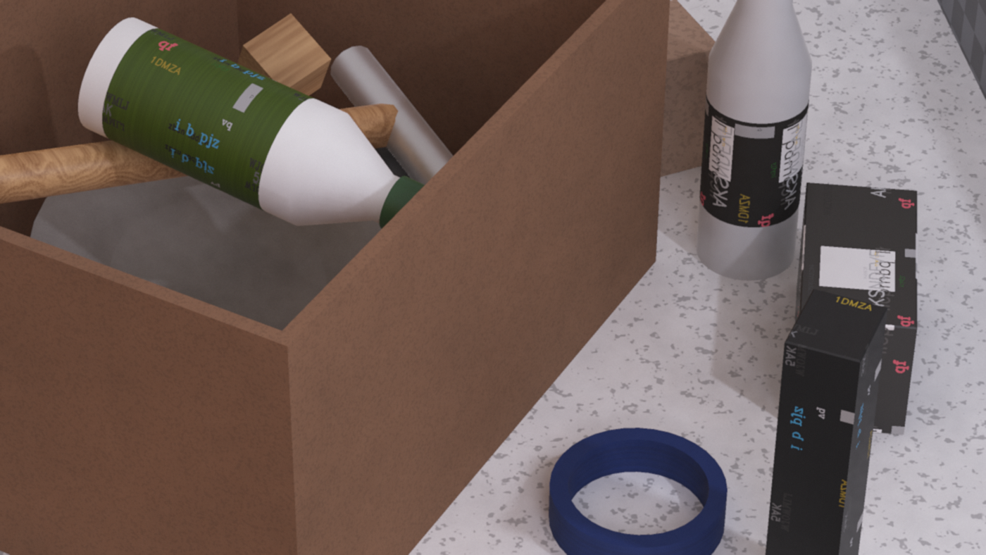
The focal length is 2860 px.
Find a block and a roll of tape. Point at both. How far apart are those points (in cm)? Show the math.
Block: at (287, 56), depth ≈ 156.6 cm
Roll of tape: at (639, 458), depth ≈ 157.8 cm
Difference in the image plane ≈ 29.3 cm
Depth difference = 157.8 - 156.6 = 1.2 cm
Straight-line distance = √(difference in the image plane² + depth difference²) = √(29.3² + 1.2²) = 29.3 cm
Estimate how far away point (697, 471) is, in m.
1.56
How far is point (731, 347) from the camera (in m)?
1.67
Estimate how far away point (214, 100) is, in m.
1.48
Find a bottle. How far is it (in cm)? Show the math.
Pixel: (236, 130)
Edges: (89, 63), (403, 206)
Size in the image = √((403 - 89)² + (206 - 63)²) = 345 px
Real size ≈ 18.3 cm
Distance = focal length · real size / size in the image = 2860 · 18.3 / 345 = 151.7 cm
